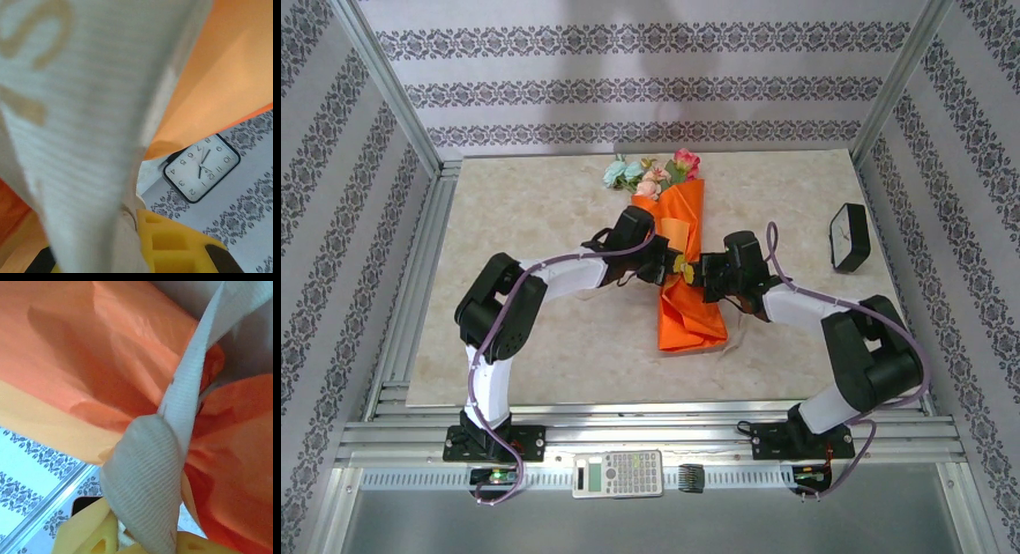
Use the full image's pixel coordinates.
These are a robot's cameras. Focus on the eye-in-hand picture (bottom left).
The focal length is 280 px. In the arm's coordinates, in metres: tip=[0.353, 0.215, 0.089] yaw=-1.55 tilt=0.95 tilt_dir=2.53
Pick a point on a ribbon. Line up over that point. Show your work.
Ribbon: at (150, 479)
Where the gripper would land: (234, 466)
Offset right in the picture ≈ -0.014 m
Offset up in the picture ≈ 0.031 m, ignoring height (the point only appears below the landing spot because of the viewpoint)
Picture right, in the arm's axes = (cos(yaw), sin(yaw)) = (cos(-1.55), sin(-1.55)) = (0.021, -1.000)
Picture up, in the arm's axes = (-sin(yaw), cos(yaw)) = (1.000, 0.021)
Move = offset right * picture right + offset up * picture up = -0.014 * (0.021, -1.000) + 0.031 * (1.000, 0.021) = (0.031, 0.015) m
Target = tip + move = (0.353, 0.215) + (0.031, 0.015) = (0.384, 0.230) m
Length of the move = sqrt(0.031^2 + 0.015^2) = 0.034 m
Lined up before moving (within 0.02 m)? 0.034 >= 0.02, so no
